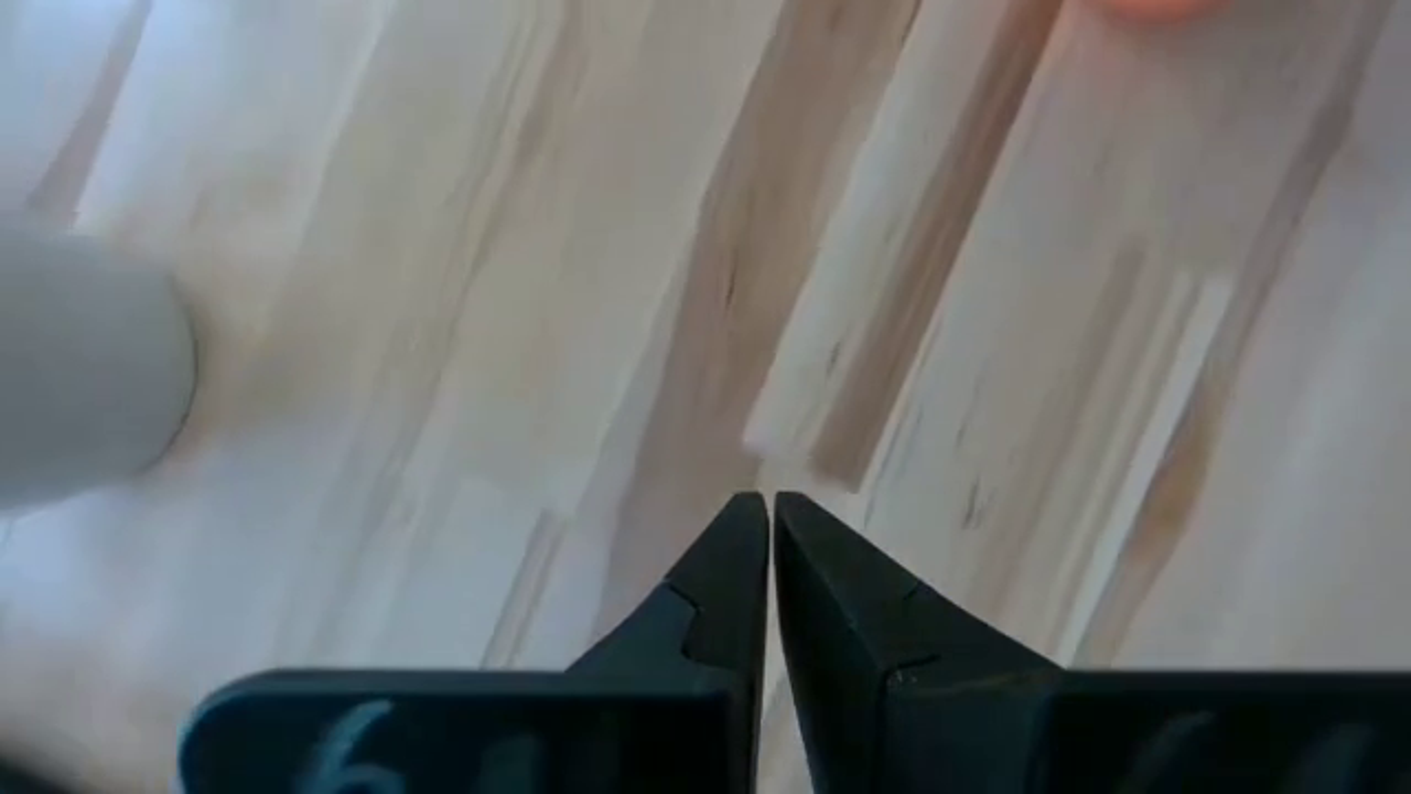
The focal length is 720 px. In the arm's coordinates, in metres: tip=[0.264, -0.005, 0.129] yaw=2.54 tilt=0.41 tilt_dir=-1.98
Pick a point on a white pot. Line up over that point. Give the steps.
White pot: pixel (95, 327)
Going straight down, the gripper lands at: (774, 479)
Offset right in the image ≈ -0.211 m
Offset up in the image ≈ 0.050 m
Image right, in the arm's axes = (cos(yaw), sin(yaw)) = (cos(2.54), sin(2.54)) = (-0.824, 0.566)
Image up, in the arm's axes = (-sin(yaw), cos(yaw)) = (-0.566, -0.824)
Move = offset right · image right + offset up · image up = -0.211 · (-0.824, 0.566) + 0.050 · (-0.566, -0.824) = (0.146, -0.161) m
New position = tip + move = (0.264, -0.005) + (0.146, -0.161) = (0.410, -0.166) m
Distance to move = √(0.146² + (-0.161)²) = 0.217 m
Lined up to begin with (within 0.02 m)? 0.217 ≥ 0.02, so no
